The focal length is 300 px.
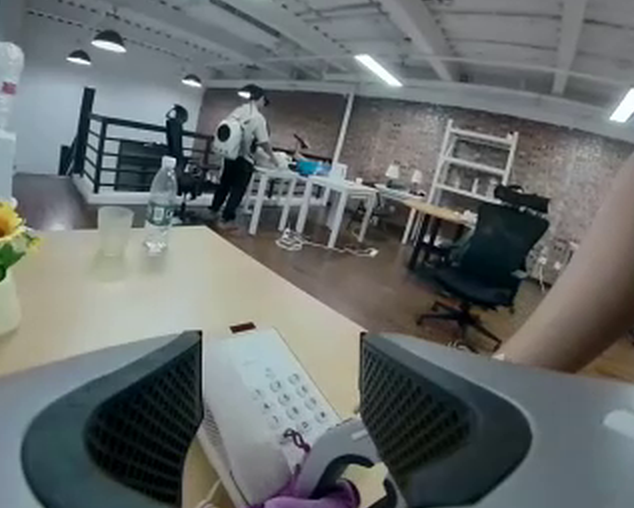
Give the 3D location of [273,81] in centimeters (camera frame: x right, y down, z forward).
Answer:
(-81.7, -341.1, 527.8)

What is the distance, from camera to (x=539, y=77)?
3.347 meters

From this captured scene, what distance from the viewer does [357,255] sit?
369.6 cm

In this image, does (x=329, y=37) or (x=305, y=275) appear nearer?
(x=305, y=275)

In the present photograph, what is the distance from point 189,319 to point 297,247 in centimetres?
287.9

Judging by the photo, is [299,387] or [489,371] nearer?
[489,371]

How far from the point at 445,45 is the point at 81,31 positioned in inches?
237.80

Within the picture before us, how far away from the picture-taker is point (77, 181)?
316.0cm

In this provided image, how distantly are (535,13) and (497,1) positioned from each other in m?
0.395

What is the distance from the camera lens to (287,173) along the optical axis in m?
3.372

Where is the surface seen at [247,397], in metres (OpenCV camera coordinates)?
(-0.074, 0.163, 0.327)

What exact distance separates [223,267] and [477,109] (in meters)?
4.946

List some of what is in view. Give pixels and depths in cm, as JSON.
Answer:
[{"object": "telephone", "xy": [277, 397], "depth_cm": 34.8}]

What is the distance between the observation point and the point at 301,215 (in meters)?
3.800

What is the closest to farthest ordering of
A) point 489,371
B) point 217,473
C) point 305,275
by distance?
point 489,371 → point 217,473 → point 305,275

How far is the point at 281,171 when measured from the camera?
132.11 inches

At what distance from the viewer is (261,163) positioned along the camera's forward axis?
3.177 meters

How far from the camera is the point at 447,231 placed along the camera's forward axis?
14.362 feet
